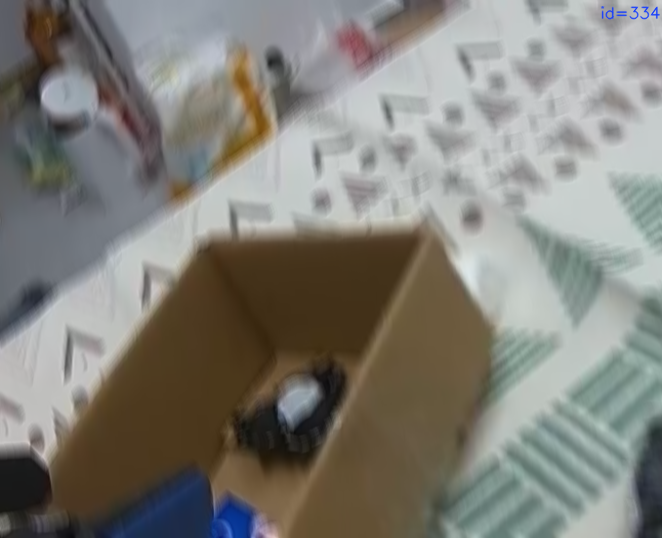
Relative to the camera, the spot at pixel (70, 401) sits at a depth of 532 mm.
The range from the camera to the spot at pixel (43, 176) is 1811 mm.
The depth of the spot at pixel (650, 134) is 472 mm.
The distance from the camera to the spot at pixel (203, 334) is 428 mm.
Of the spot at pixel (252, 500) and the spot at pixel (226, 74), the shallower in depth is the spot at pixel (252, 500).
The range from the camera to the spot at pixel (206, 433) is 422 mm.
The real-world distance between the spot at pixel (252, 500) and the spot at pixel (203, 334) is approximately 96 mm.
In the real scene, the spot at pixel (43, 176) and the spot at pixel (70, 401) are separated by 1421 mm, point to point.
